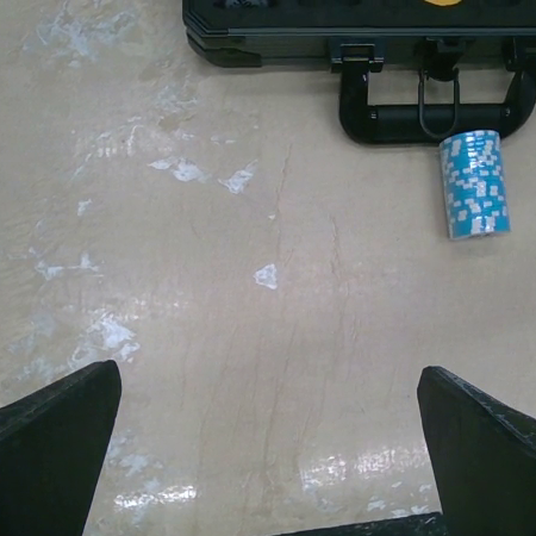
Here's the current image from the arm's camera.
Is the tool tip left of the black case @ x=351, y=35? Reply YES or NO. YES
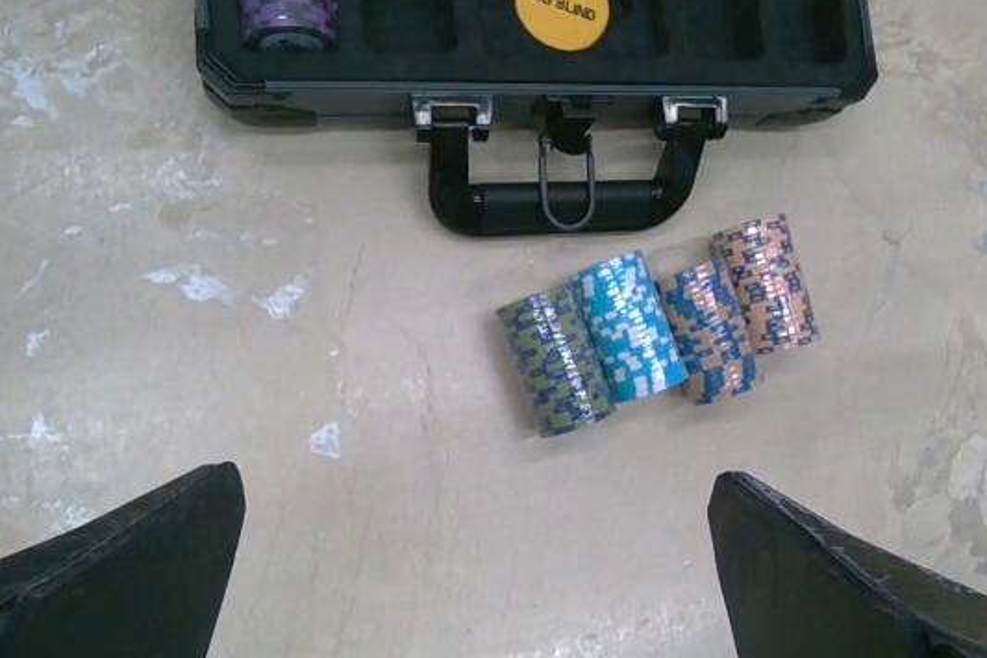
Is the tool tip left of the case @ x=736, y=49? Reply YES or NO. YES
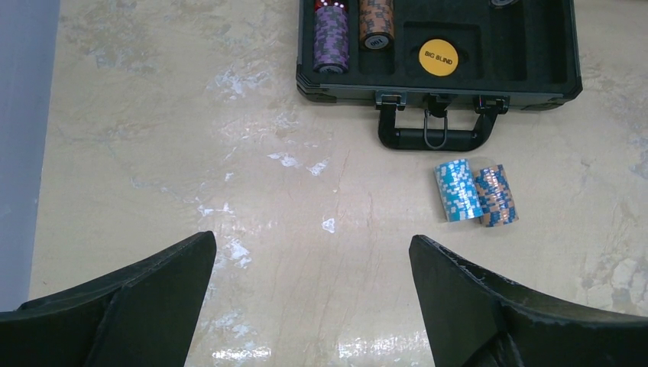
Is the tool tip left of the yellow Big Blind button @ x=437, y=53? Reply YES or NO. YES
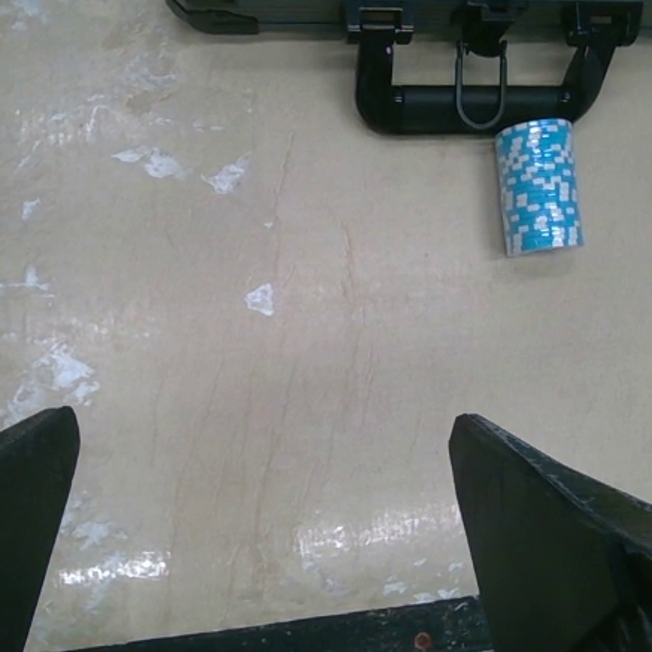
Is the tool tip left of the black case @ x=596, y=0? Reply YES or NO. YES
